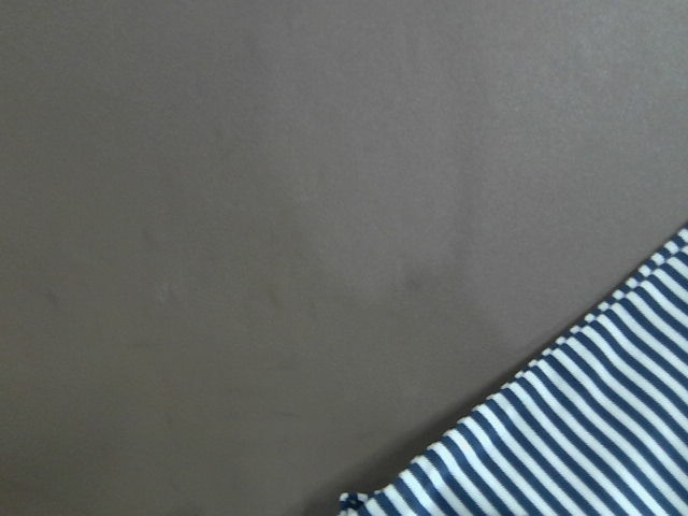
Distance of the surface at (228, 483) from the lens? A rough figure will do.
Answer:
Depth: 16 cm.
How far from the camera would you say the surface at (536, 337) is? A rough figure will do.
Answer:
That's 17 cm.
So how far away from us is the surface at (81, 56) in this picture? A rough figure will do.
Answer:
Its depth is about 16 cm.
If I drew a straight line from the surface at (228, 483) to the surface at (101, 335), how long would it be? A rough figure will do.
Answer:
I get 6 cm.
